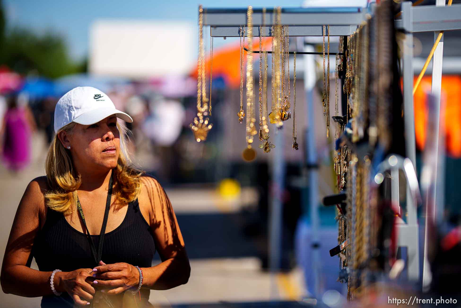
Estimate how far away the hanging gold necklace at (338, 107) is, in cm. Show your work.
Edge pixels: (338, 54), (335, 173)
True span ≈ 34.3 cm
Apparent span = √((338 − 335)² + (173 − 54)²) = 119 px
Focal length ≈ 1770 px
Distance = focal length × true span ÷ apparent span = 1770 × 34.3 ÷ 119 = 510.2 cm
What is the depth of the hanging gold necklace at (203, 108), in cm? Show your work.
Edge pixels: (201, 5), (200, 141)
True span ≈ 38.3 cm
Apparent span = √((201 − 200)² + (141 − 5)²) = 136 px
Distance = focal length × true span ÷ apparent span = 1770 × 38.3 ÷ 136 = 498.5 cm
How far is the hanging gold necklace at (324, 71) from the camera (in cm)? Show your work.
Edge pixels: (324, 25), (324, 115)
True span ≈ 26.2 cm
Apparent span = 115 − 25 = 90 px
Distance = focal length × true span ÷ apparent span = 1770 × 26.2 ÷ 90 = 515.3 cm
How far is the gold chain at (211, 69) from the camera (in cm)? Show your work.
Edge pixels: (211, 33), (210, 116)
True span ≈ 23.3 cm
Apparent span = √((211 − 210)² + (116 − 33)²) = 83 px
Distance = focal length × true span ÷ apparent span = 1770 × 23.3 ÷ 83 = 496.9 cm
